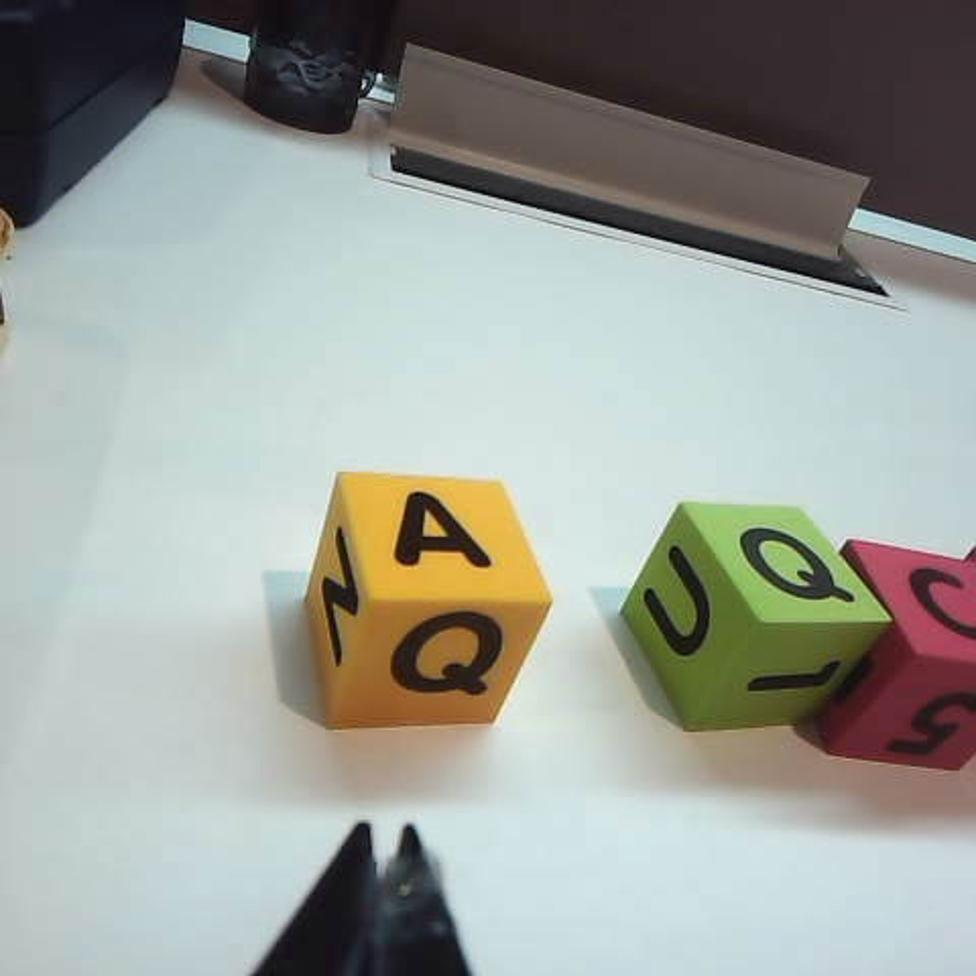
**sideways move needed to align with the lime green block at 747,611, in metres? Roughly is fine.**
Right 0.09 metres.

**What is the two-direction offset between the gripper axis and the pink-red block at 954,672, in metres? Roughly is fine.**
Right 0.15 metres / down 0.10 metres.

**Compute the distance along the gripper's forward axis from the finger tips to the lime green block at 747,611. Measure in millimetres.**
Approximately 148 millimetres.

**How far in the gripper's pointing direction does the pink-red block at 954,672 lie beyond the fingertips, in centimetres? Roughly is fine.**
Approximately 15 centimetres.

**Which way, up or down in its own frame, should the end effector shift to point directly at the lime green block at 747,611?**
Down.

